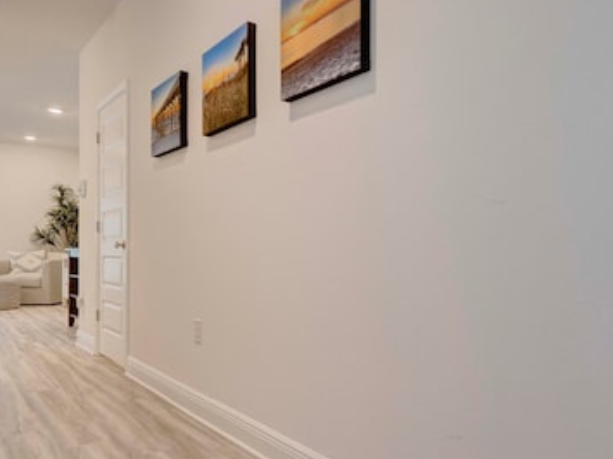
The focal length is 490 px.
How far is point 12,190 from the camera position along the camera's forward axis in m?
9.10

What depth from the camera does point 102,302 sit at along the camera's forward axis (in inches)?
159

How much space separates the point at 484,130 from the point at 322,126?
70 centimetres

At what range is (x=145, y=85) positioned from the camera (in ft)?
11.2

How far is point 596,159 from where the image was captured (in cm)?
94

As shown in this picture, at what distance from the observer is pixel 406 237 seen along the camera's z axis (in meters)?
1.38

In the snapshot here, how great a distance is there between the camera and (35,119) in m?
7.61

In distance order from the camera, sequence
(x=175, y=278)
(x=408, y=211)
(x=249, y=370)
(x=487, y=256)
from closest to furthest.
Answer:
(x=487, y=256), (x=408, y=211), (x=249, y=370), (x=175, y=278)

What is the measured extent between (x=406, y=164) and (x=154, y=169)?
2.18m

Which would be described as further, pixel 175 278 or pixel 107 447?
pixel 175 278

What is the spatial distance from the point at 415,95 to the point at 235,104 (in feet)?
3.60

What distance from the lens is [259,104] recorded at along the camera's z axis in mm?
2139

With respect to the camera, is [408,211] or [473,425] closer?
[473,425]

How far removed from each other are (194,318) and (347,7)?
1681mm

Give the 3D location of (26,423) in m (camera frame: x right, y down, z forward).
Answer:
(-1.28, 0.92, 2.47)

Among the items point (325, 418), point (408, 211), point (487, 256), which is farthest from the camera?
point (325, 418)

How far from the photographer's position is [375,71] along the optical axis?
60.1 inches

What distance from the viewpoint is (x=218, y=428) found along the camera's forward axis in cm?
230

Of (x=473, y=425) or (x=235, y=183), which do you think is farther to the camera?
(x=235, y=183)

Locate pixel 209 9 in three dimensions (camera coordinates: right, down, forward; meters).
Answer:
(-0.46, -1.09, 2.64)

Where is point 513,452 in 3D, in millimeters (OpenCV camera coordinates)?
(480, 519, 1046)

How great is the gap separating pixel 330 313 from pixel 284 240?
0.39 metres

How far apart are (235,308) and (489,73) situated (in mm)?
1487
